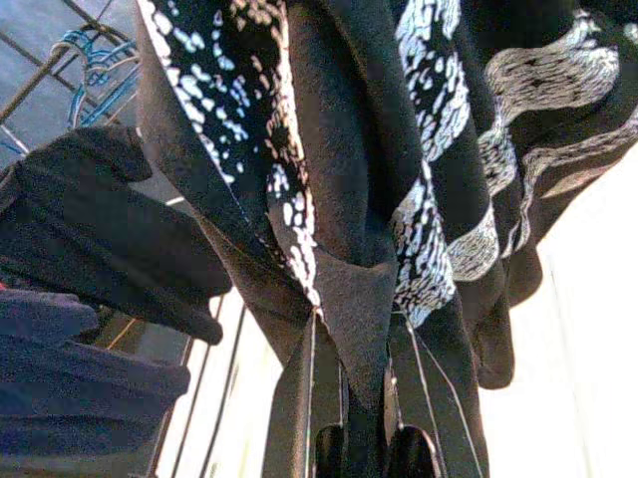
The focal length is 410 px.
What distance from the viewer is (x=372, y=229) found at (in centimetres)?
8.3

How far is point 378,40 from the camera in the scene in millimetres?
68

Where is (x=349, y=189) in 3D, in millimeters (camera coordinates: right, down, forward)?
(5, -9, 76)

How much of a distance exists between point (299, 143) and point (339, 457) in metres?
0.056

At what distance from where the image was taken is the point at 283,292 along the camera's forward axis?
11.8 centimetres

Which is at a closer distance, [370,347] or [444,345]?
[370,347]

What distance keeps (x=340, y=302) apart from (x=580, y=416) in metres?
0.906

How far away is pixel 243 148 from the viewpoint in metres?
0.086

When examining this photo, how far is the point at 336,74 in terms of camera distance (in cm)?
7.0

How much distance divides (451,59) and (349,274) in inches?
2.23

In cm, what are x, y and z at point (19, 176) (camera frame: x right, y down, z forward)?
(-55.0, -11.2, 73.3)

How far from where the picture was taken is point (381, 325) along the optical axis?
0.254 feet

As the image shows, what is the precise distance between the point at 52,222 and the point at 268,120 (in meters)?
0.841

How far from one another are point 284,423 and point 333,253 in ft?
0.105

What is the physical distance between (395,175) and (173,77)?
0.047 metres

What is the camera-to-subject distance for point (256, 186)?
90mm

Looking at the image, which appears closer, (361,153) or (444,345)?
(361,153)

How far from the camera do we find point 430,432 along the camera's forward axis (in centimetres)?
6.6

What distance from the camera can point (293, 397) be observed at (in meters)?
0.071

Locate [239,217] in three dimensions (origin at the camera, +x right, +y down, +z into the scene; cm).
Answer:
(-1.8, -0.5, 9.2)

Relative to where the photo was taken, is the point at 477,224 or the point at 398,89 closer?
the point at 398,89
